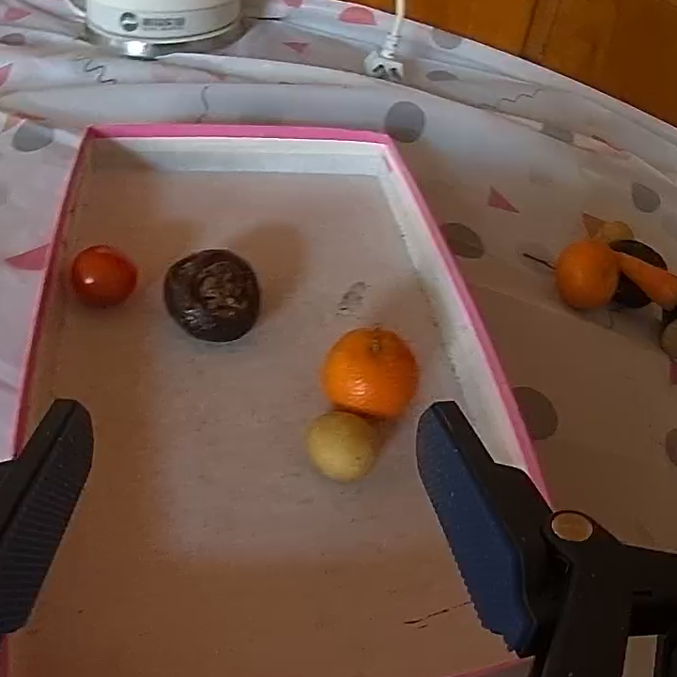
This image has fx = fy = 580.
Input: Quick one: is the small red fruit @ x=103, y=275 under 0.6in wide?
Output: nope
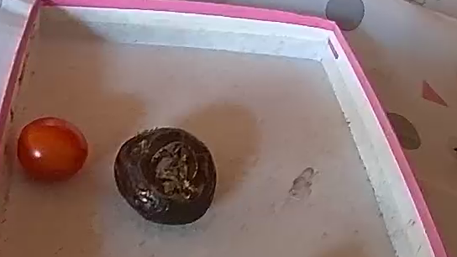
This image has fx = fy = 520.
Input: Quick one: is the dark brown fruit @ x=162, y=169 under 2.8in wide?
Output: yep
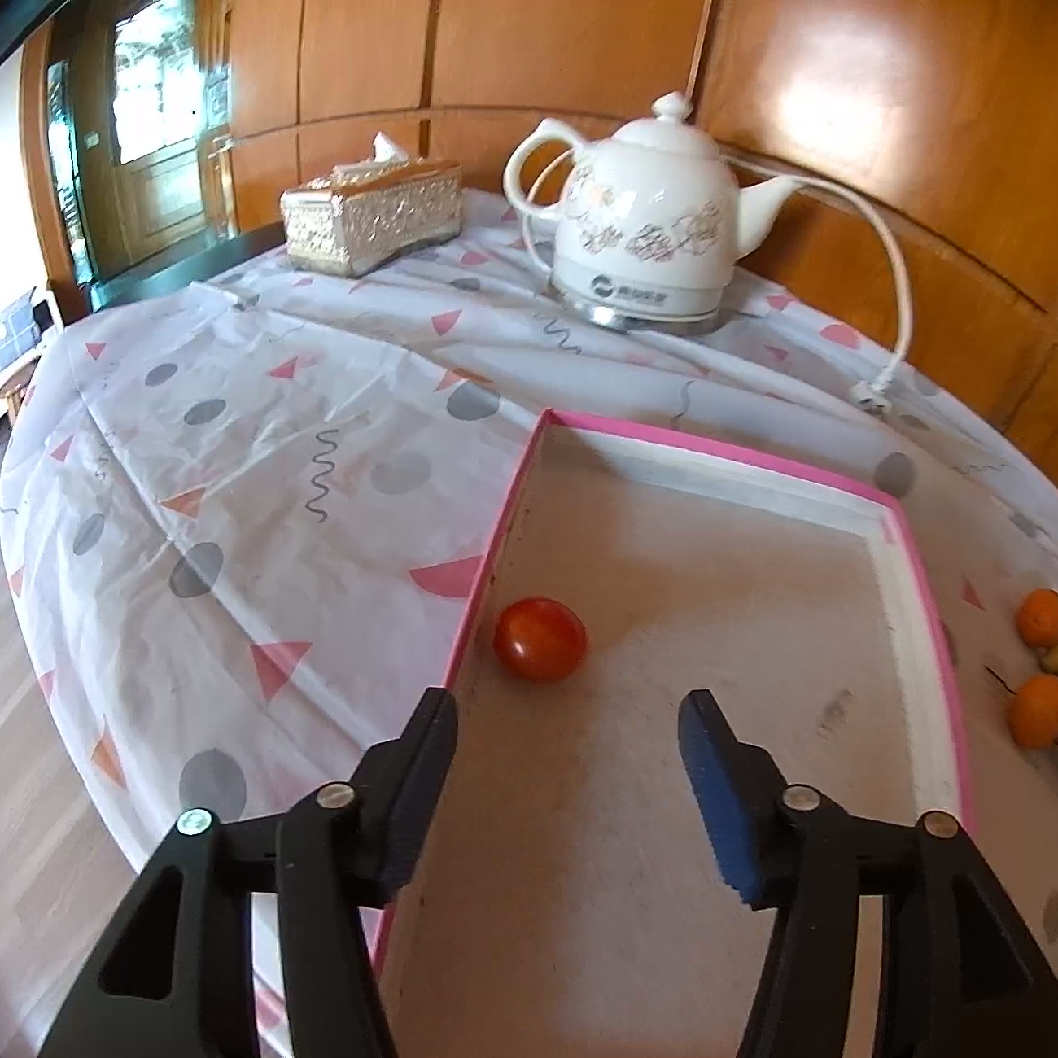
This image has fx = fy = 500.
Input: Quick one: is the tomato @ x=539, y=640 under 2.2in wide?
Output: yep
